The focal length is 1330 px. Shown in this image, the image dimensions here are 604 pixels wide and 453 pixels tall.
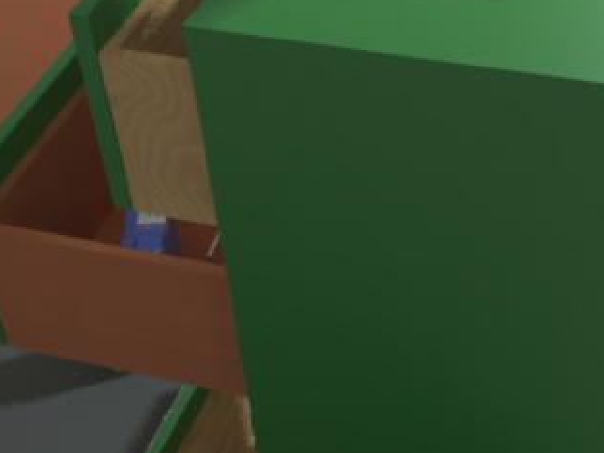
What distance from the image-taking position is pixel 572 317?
28.31 inches

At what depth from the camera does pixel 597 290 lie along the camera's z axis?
0.700 meters

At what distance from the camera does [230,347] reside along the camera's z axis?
875mm

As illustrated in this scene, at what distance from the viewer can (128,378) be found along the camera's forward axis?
1371 millimetres

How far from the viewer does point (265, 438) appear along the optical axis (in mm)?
891

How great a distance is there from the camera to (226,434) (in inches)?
47.62

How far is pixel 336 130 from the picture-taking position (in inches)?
27.27
